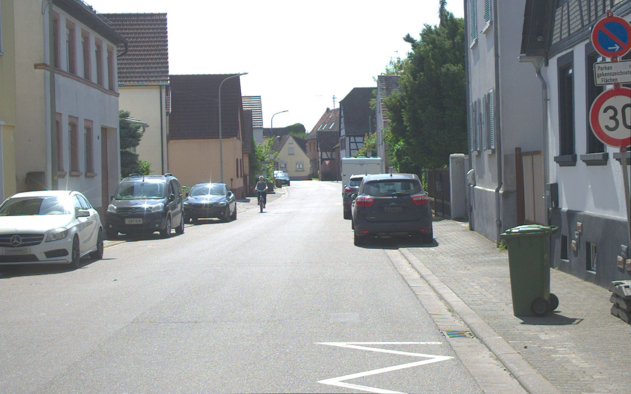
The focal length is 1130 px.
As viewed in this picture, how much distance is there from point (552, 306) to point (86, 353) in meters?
4.70

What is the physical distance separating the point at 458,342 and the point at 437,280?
19.3 feet

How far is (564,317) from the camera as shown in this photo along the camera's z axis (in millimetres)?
11844

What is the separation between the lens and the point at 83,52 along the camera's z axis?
108 feet

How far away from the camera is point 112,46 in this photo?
121 feet

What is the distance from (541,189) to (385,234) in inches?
224

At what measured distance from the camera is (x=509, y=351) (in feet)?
31.9

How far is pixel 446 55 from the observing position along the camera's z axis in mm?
38345

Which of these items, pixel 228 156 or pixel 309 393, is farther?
pixel 228 156

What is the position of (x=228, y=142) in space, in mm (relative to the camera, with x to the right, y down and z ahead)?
(-5965, -3546, 78723)

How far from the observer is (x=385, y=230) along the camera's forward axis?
81.8 feet

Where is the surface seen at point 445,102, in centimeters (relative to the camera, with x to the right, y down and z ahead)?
(449, -306, 3837)

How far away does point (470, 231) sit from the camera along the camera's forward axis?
28688mm

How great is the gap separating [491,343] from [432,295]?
4348mm

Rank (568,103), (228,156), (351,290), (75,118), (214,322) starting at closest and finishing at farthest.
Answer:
(214,322), (351,290), (568,103), (75,118), (228,156)

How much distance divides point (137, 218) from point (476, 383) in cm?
2348

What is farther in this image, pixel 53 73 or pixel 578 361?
pixel 53 73

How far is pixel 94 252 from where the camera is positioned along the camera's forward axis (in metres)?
21.9

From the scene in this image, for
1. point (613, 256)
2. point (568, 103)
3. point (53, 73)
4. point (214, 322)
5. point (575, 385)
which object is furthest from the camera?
point (53, 73)

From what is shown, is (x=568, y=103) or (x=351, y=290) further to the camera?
(x=568, y=103)

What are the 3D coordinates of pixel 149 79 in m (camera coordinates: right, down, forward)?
(-8.59, -5.90, 58.98)

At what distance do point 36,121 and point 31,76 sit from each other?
3.89ft

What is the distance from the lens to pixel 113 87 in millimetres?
36865
